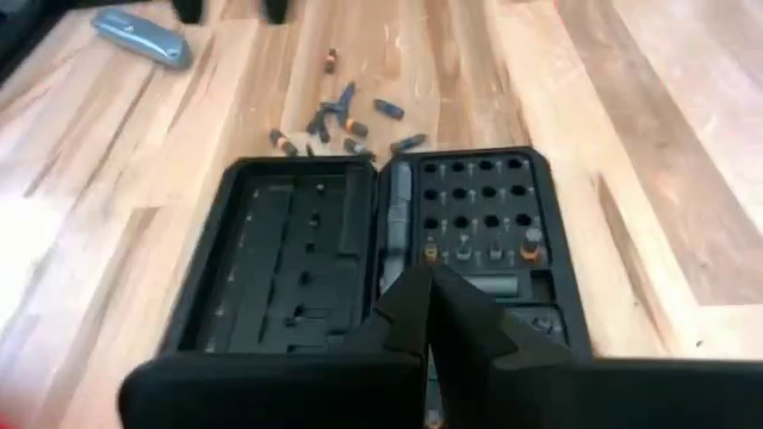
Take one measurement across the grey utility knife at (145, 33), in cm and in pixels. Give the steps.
Real size ≈ 3.3 cm
Edges: (136, 54), (150, 22)
Size in pixels = sqrt((150 - 136)^2 + (54 - 22)^2) = 35 px
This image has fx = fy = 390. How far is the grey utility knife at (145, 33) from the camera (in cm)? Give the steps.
Depth = focal length * real size / size in pixels = 390 * 3.3 / 35 = 36.8 cm
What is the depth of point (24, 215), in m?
0.26
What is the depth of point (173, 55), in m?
0.34
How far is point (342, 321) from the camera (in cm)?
18.6
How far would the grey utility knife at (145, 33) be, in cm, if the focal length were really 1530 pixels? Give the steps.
Depth = focal length * real size / size in pixels = 1530 * 3.3 / 35 = 144.3 cm
